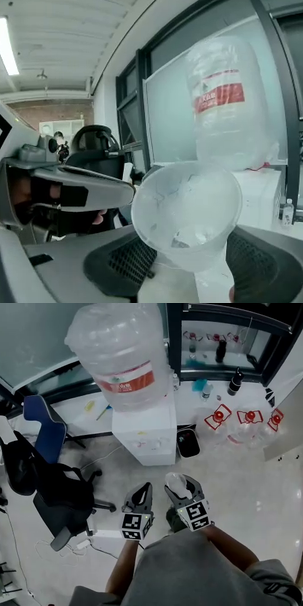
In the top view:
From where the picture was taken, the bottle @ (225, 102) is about 30.3 cm away.
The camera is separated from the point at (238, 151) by 31.6 cm.
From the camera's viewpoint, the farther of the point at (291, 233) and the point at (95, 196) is the point at (291, 233).
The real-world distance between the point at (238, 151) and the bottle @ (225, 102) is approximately 14.7 cm.
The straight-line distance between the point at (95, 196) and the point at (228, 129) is 34.3 cm.
